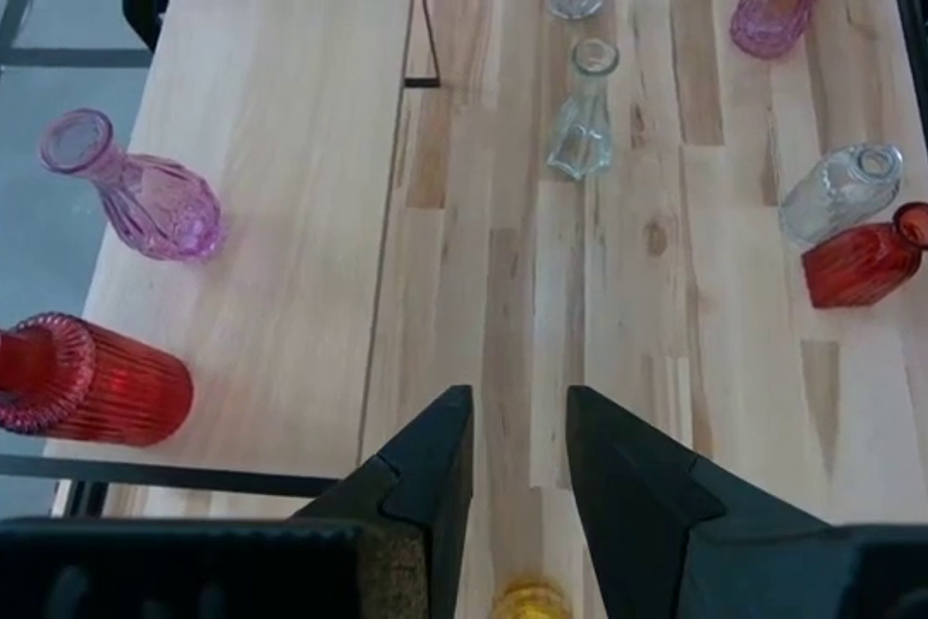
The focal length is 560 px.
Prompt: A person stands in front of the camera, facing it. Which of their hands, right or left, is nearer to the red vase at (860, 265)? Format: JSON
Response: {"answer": "left"}

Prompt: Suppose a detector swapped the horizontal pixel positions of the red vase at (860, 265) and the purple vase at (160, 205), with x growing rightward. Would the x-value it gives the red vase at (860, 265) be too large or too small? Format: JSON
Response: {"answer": "too small"}

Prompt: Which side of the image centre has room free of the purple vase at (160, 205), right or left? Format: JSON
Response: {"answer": "right"}

